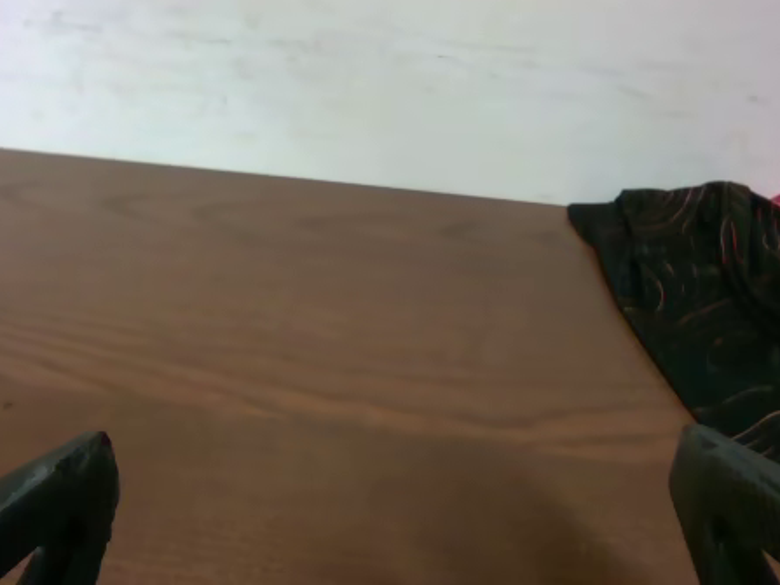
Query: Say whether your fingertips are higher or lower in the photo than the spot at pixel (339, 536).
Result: In the photo, the fingertips appear higher than the spot at pixel (339, 536).
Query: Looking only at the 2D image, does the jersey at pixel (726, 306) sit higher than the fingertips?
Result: Yes.
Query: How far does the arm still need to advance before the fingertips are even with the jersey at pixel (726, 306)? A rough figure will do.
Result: Depth-wise, along the approach, the jersey at pixel (726, 306) lies in front of the fingers by 30 cm.
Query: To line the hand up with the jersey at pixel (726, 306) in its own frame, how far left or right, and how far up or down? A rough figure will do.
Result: The alignment correction needed for the jersey at pixel (726, 306) in the tool frame is 25 cm to the right and 13 cm down.
